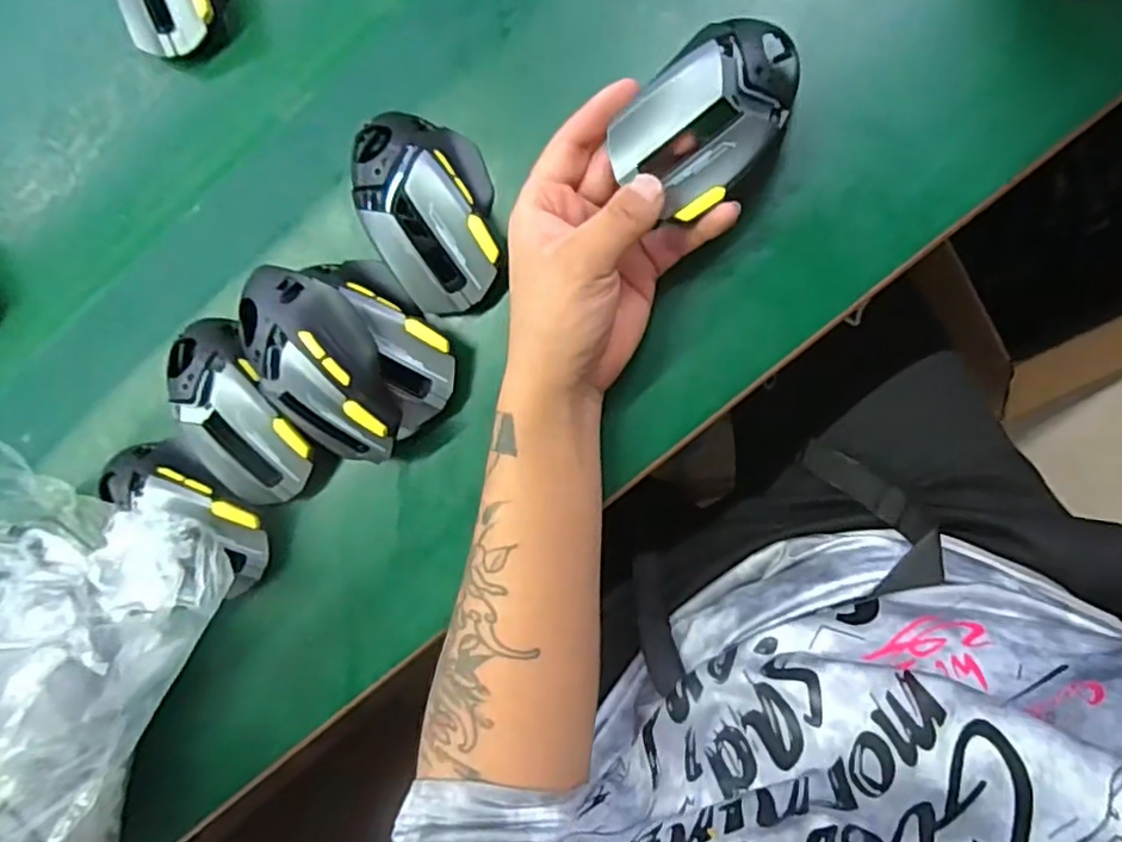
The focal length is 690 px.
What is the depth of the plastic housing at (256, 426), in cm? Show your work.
Edges: (176, 337), (293, 501)
Physical span: about 12.2 cm
Span in pixels = sqrt((293 - 176)^2 + (501 - 337)^2) = 201 px
Distance from the camera = focal length * physical span / span in pixels = 690 * 12.2 / 201 = 41.9 cm
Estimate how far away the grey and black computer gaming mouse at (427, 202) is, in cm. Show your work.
Edges: (390, 111), (470, 312)
Physical span: about 12.3 cm
Span in pixels = sqrt((470 - 390)^2 + (312 - 111)^2) = 216 px
Distance from the camera = focal length * physical span / span in pixels = 690 * 12.3 / 216 = 39.3 cm
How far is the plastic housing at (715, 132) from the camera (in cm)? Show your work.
Edges: (619, 185), (778, 26)
Physical span: about 11.3 cm
Span in pixels = sqrt((778 - 619)^2 + (185 - 26)^2) = 225 px
Distance from the camera = focal length * physical span / span in pixels = 690 * 11.3 / 225 = 34.7 cm
